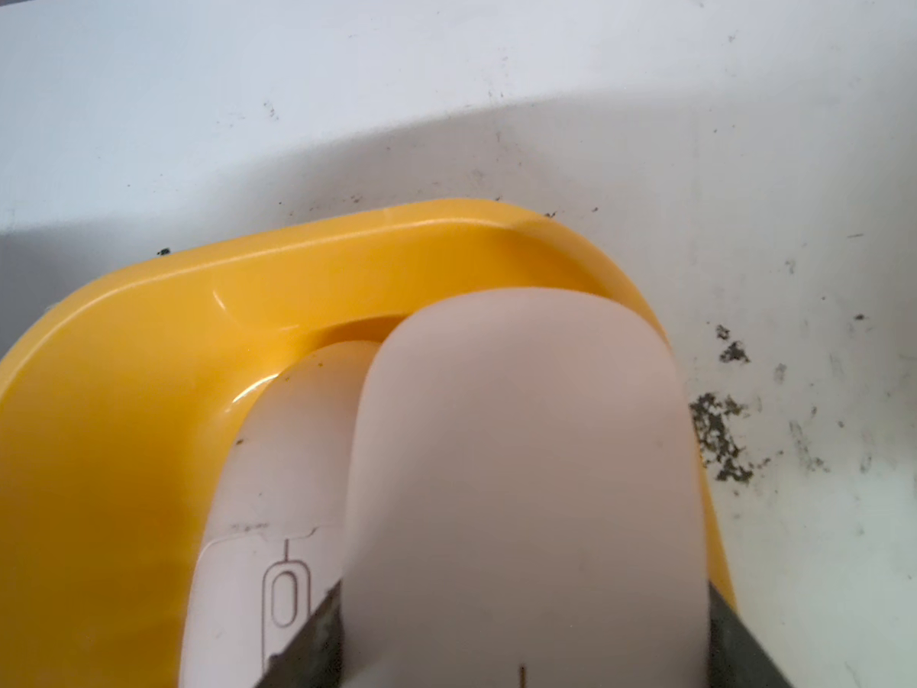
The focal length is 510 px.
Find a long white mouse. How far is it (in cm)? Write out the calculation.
Pixel: (526, 578)
Opposite edges: (346, 531), (705, 531)
Size in the image = 705 − 346 = 359 px
Actual size ≈ 5.1 cm
Depth = focal length × actual size / size in the image = 510 × 5.1 / 359 = 7.2 cm
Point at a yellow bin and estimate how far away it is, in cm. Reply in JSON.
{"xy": [109, 409], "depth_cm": 14.2}
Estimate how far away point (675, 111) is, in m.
0.19
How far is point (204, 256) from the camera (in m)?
0.12
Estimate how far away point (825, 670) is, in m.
0.15
